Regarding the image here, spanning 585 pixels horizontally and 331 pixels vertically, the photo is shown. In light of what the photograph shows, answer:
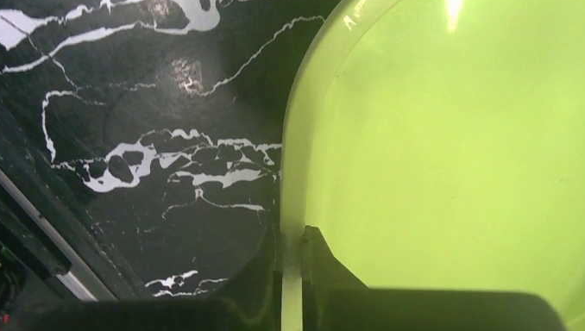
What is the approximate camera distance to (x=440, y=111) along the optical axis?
179 millimetres

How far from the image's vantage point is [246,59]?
178 mm

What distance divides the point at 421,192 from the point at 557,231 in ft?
0.352

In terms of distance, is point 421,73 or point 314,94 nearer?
point 314,94

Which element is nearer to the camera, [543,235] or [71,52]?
[71,52]

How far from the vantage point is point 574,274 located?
0.243 metres

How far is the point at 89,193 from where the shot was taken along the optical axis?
8.15 inches

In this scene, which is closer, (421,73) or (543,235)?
(421,73)

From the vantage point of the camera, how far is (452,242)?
0.219 metres

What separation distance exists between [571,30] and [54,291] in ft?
1.075

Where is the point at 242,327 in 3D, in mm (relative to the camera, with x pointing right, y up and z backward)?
(-6, -19, -43)

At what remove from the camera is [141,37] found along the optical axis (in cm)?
16.7

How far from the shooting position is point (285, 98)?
0.191m

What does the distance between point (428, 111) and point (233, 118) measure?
0.096 metres

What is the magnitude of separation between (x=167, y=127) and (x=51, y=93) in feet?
0.173

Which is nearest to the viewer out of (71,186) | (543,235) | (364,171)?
(364,171)

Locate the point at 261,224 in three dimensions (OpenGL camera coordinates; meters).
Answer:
(-0.019, -0.038, -0.235)

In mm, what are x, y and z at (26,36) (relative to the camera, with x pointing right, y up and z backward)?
(-112, 54, -161)

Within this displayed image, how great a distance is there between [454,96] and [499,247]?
112 mm

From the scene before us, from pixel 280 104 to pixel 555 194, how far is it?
0.556 feet

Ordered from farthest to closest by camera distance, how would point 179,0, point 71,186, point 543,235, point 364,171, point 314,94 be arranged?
1. point 543,235
2. point 71,186
3. point 364,171
4. point 179,0
5. point 314,94

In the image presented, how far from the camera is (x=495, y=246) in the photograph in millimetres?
226

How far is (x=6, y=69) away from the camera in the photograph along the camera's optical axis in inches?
6.56
